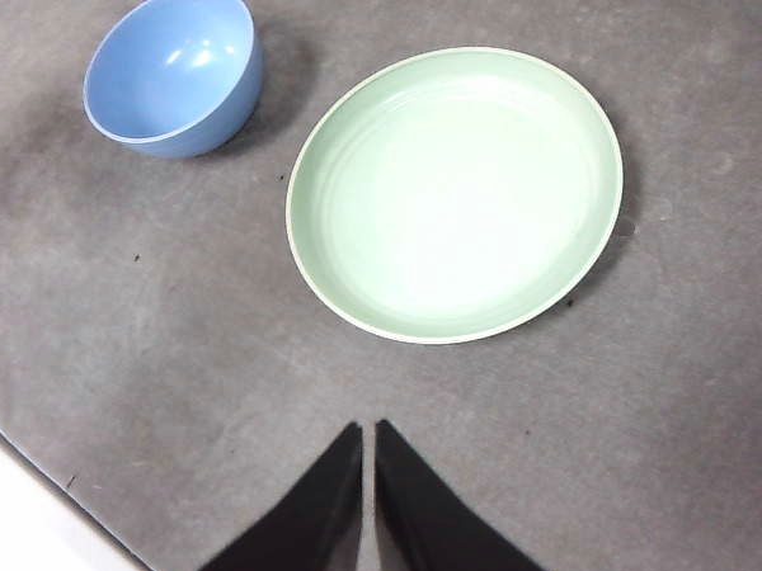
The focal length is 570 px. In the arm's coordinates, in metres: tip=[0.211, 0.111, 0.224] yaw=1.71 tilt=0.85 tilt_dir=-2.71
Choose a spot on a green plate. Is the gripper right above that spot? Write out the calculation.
Green plate: at (455, 187)
Going straight down, the gripper lands at: (485, 515)
Error right in the picture ≈ -0.002 m
Error up in the picture ≈ 0.195 m
Picture right, in the arm's axes = (cos(yaw), sin(yaw)) = (cos(1.71), sin(1.71)) = (-0.139, 0.990)
Picture up, in the arm's axes = (-sin(yaw), cos(yaw)) = (-0.990, -0.139)
Move = error right × picture right + error up × picture up = -0.002 × (-0.139, 0.990) + 0.195 × (-0.990, -0.139) = (-0.193, -0.029) m
Goal = tip + move = (0.211, 0.111) + (-0.193, -0.029) = (0.018, 0.082) m
Length of the move = √((-0.193)² + (-0.029)²) = 0.195 m
Lined up (within 0.02 m)? 0.195 ≥ 0.02, so no
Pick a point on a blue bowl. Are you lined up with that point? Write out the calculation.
Blue bowl: at (173, 79)
Going straight down, the gripper lands at: (485, 515)
Error right in the picture ≈ -0.217 m
Error up in the picture ≈ 0.328 m
Picture right, in the arm's axes = (cos(yaw), sin(yaw)) = (cos(1.71), sin(1.71)) = (-0.139, 0.990)
Picture up, in the arm's axes = (-sin(yaw), cos(yaw)) = (-0.990, -0.139)
Move = error right × picture right + error up × picture up = -0.217 × (-0.139, 0.990) + 0.328 × (-0.990, -0.139) = (-0.295, -0.260) m
Goal = tip + move = (0.211, 0.111) + (-0.295, -0.260) = (-0.084, -0.149) m
Length of the move = √((-0.295)² + (-0.260)²) = 0.393 m
Lined up (within 0.02 m)? 0.393 ≥ 0.02, so no
